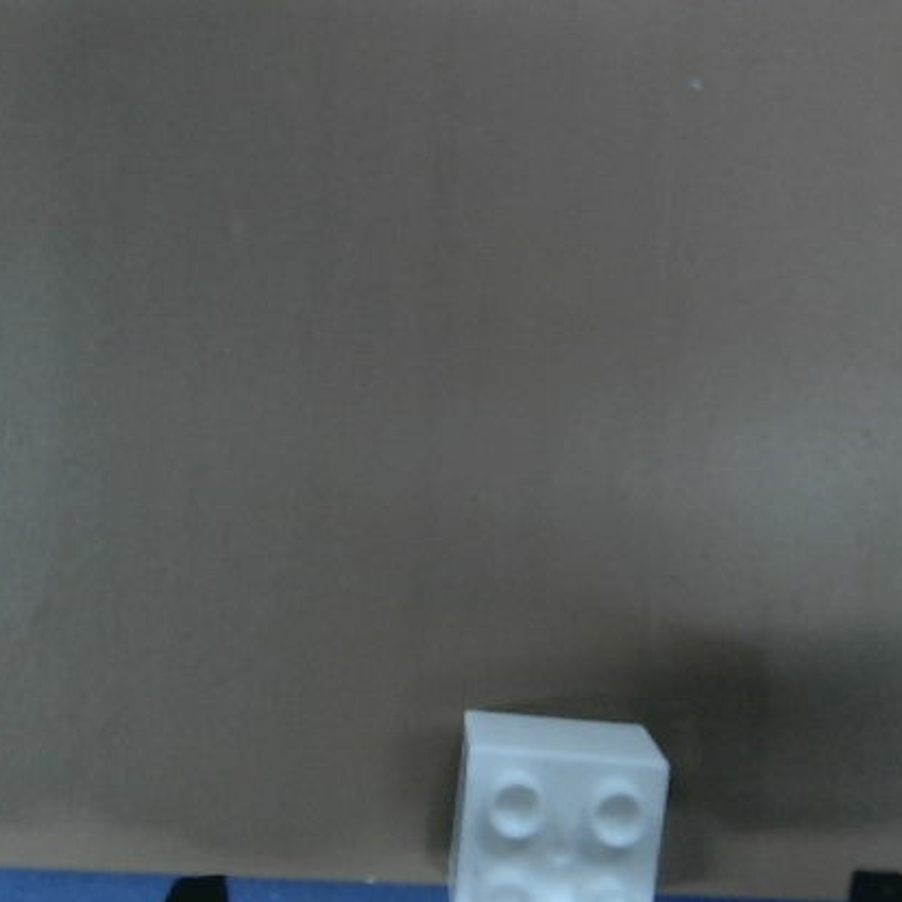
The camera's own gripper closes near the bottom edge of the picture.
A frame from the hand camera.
(1) Measure how far the block is from the gripper's fingertips.
Solution: approx. 1.7 centimeters
